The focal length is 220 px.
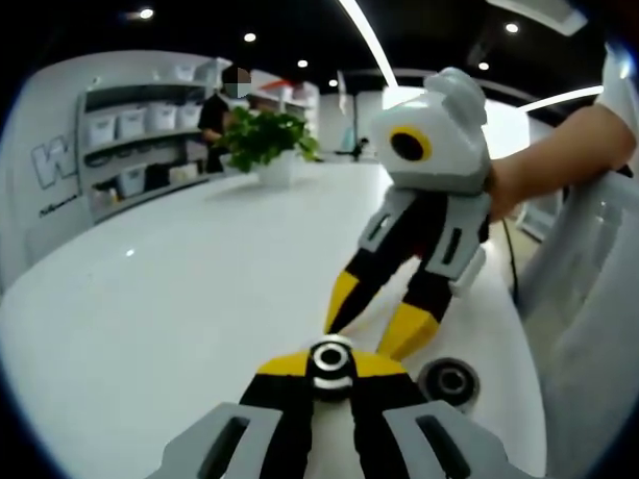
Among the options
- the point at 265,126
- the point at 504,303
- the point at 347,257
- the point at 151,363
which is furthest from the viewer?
the point at 265,126

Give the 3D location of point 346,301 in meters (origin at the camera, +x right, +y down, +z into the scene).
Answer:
(0.019, 0.043, 0.148)

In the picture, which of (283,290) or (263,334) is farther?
(283,290)

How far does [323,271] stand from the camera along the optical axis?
245mm

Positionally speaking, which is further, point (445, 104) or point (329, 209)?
point (329, 209)

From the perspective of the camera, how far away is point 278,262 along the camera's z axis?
266 millimetres

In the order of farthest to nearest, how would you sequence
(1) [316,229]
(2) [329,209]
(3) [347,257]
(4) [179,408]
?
(2) [329,209] > (1) [316,229] > (3) [347,257] > (4) [179,408]

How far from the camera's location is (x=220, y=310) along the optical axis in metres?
0.184

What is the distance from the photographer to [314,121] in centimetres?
427.1

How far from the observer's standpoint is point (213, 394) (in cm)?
10.6

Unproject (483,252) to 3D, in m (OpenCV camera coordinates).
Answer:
(0.096, 0.006, 0.104)

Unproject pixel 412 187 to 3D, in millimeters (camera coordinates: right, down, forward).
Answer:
(72, -41, 159)

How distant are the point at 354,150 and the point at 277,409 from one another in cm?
216.3

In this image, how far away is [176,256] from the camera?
0.287 m

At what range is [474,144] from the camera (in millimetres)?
101

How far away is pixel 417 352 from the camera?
5.32 inches

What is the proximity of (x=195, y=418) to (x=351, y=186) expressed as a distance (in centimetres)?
72.1

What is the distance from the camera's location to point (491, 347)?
123 mm

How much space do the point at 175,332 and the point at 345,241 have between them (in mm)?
247

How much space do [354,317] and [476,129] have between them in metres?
0.158

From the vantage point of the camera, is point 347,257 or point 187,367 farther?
point 347,257

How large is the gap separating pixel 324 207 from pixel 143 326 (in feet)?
1.344

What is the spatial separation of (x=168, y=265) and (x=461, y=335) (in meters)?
0.357
